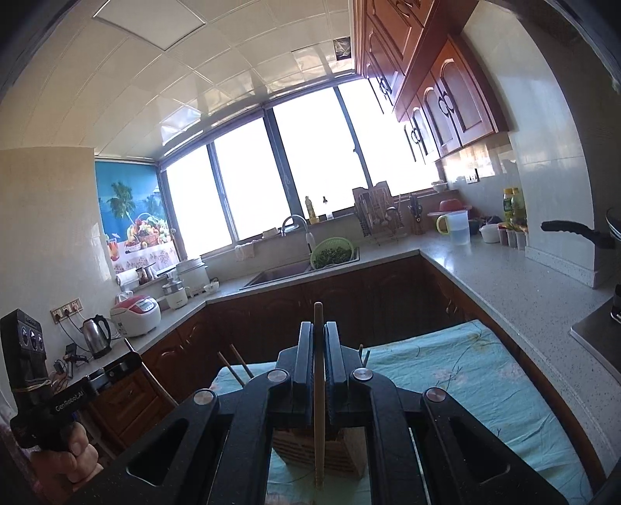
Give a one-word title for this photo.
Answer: Kitchen
What is the distance between the camera and the wooden chopstick @ 319,392?
Answer: I'd estimate 0.102 m.
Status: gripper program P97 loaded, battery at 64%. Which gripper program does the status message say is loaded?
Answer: The loaded gripper program is P97.
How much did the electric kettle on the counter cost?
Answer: Can't tell from the photo.
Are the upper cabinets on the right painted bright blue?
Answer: No, the upper cabinets are reddish-brown.
